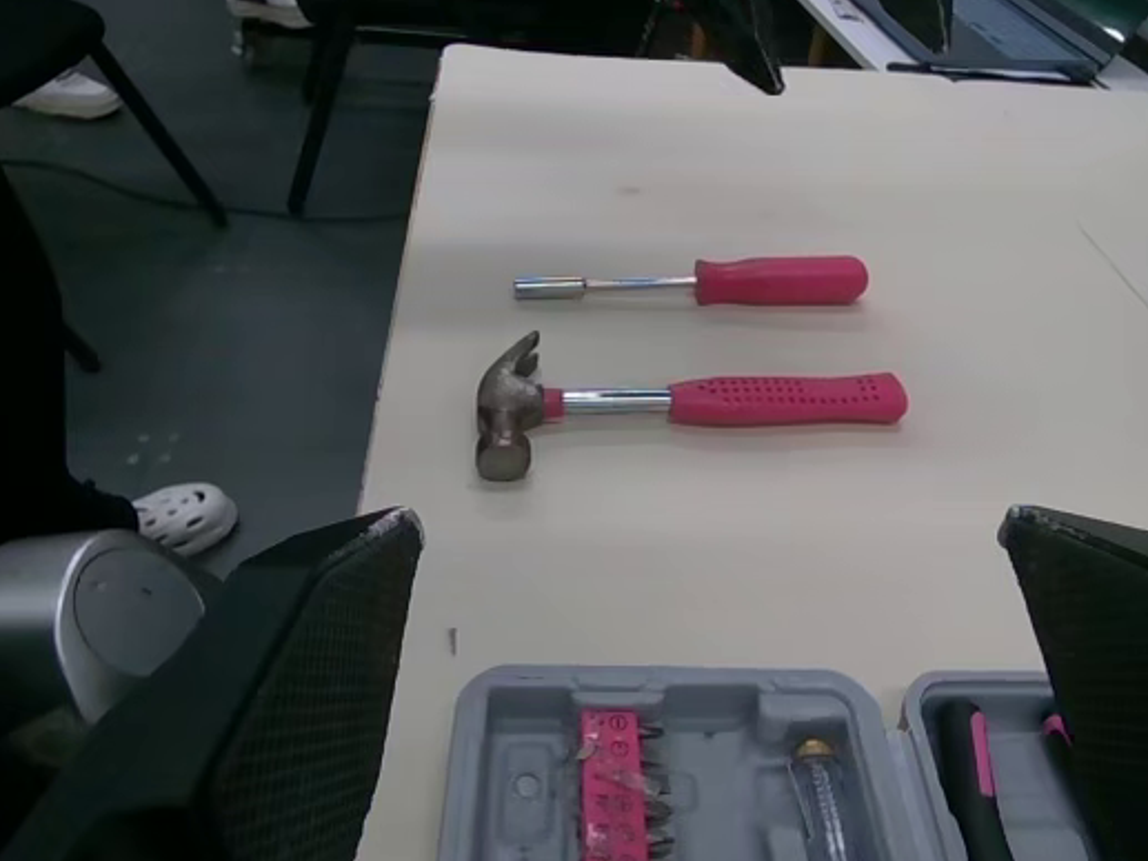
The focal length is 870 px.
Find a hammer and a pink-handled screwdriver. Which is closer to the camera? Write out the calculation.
Hammer: at (511, 404), depth ~ 34.4 cm
Pink-handled screwdriver: at (833, 278), depth ~ 41.9 cm
Depths: 34.4 < 41.9
Answer: hammer
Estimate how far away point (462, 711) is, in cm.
24.1
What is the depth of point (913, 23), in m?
0.293
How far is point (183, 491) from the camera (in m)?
1.075
